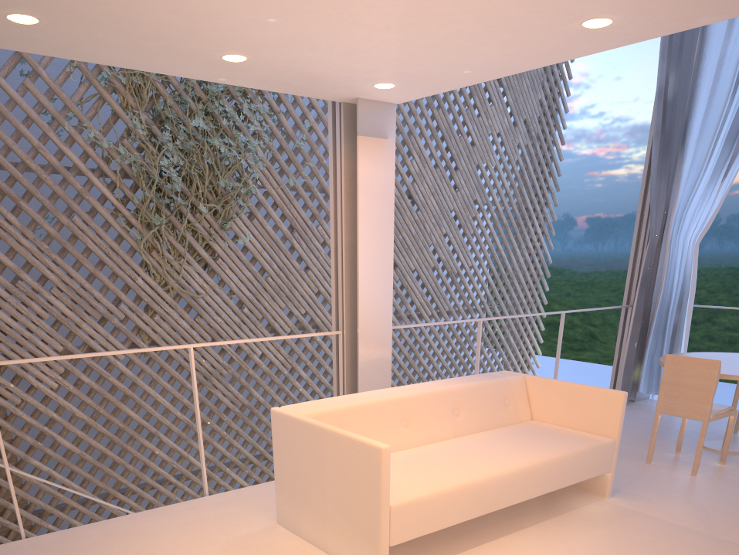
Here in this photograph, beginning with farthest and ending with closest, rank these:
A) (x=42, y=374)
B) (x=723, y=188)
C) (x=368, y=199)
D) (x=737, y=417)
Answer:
(x=723, y=188)
(x=42, y=374)
(x=737, y=417)
(x=368, y=199)

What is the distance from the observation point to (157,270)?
3.44 metres

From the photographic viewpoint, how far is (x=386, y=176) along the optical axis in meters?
2.33

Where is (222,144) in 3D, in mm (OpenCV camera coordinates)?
(-723, -595, 3587)

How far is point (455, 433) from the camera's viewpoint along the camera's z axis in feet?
6.55

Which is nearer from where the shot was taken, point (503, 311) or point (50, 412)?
point (50, 412)

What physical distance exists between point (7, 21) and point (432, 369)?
395 centimetres

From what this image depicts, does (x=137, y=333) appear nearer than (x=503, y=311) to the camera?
Yes

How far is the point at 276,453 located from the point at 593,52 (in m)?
1.22

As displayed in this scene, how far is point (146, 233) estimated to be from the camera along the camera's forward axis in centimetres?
342

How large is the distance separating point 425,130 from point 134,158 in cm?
214

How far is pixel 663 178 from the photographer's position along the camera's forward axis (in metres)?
3.33

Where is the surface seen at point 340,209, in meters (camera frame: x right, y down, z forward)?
(-0.09, -0.20, 2.34)

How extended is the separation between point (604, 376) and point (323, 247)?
931 cm

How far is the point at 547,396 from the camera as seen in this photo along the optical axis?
2.19 m

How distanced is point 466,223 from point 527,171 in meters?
0.93

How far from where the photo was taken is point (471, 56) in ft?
5.94

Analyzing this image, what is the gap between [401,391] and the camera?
197 centimetres

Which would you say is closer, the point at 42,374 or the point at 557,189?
the point at 42,374

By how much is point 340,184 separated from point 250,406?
74.9 inches

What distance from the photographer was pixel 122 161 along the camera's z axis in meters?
3.35

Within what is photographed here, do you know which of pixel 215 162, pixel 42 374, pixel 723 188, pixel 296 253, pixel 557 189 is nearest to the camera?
pixel 42 374

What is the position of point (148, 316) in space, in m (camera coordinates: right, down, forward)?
(-1.13, 0.19, 3.41)
